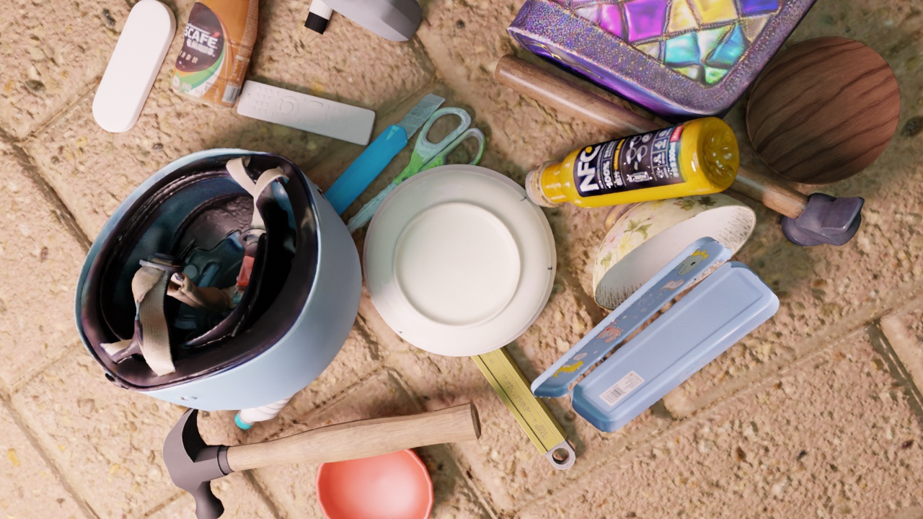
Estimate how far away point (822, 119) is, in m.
0.544
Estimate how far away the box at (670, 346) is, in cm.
58.7
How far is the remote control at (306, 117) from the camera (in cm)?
62.7
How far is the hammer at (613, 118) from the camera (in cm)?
55.6
